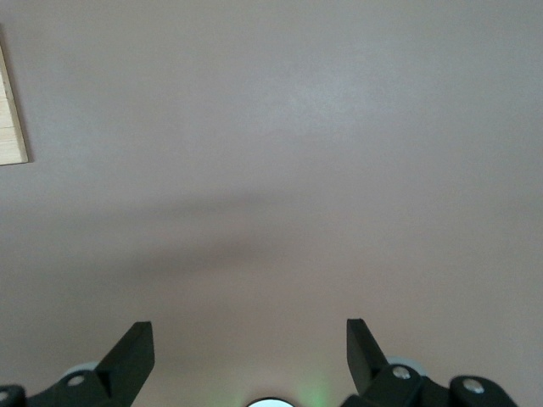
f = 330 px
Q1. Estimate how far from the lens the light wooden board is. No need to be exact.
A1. Close to 59 cm.

